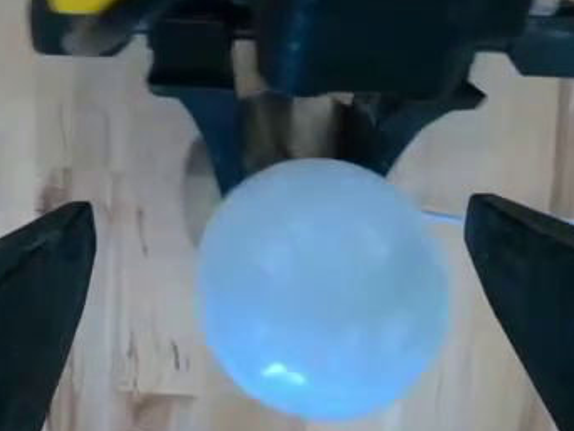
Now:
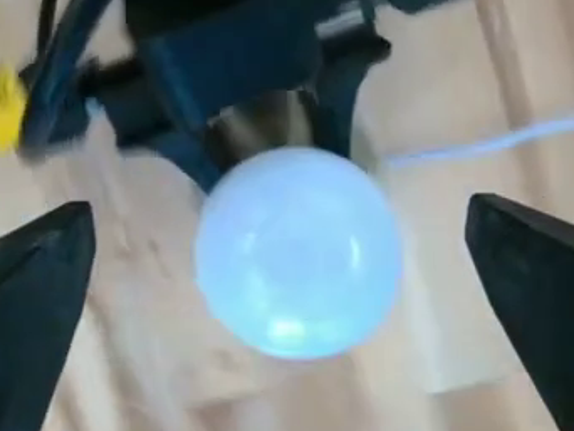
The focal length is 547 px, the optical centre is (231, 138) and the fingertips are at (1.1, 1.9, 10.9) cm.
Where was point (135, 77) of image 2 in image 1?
[208, 14]
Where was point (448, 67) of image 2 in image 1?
[512, 137]
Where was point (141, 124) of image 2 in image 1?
[189, 67]
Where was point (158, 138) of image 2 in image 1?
[202, 90]
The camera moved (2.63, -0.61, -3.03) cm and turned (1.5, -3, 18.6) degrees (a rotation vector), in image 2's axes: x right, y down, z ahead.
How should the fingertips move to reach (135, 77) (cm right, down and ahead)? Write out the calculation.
Same point in image 1: (208, 14)
Lens distortion: small
Without the rotation = (208, 14) rotated by (-1.5, 3, -18.6) degrees = (200, 38)
Shift in x = 200 - 135 = 65 px
Pixels from centre = 200 - 231 = -31 px
Depth = (focal length * move right - pixels from centre * move ahead) / shift = (547 * 2.63 - (-31) * (-3.03)) / 65 = (1438.61 - 93.93) / 65 = 1344.68 / 65 = 20.7 cm
Right of the camera = (x - centre x) * depth / focal length = (135 - 231) * 20.7 / 547 = -3.6 cm
Down from the camera = (y - centre y) * depth / focal length = (77 - 138) * 20.7 / 547 = -2.3 cm
From the fingertips = (right, down, depth) - fingertips = (-3.6, -2.3, 20.7) - (1.1, 1.9, 10.9) = (-4.7, -4.2, 9.8) cm
Between the fingers? no
